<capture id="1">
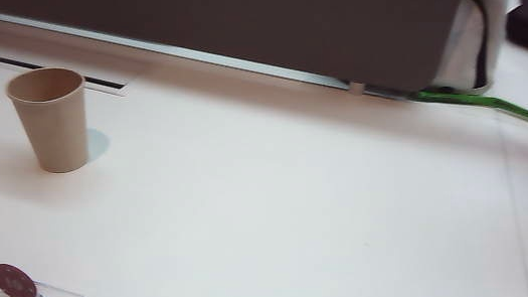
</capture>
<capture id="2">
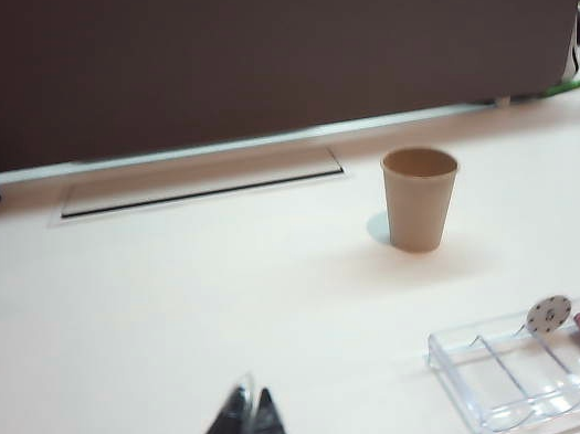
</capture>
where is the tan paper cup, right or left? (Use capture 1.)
Left

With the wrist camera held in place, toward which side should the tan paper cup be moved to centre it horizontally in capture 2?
Left

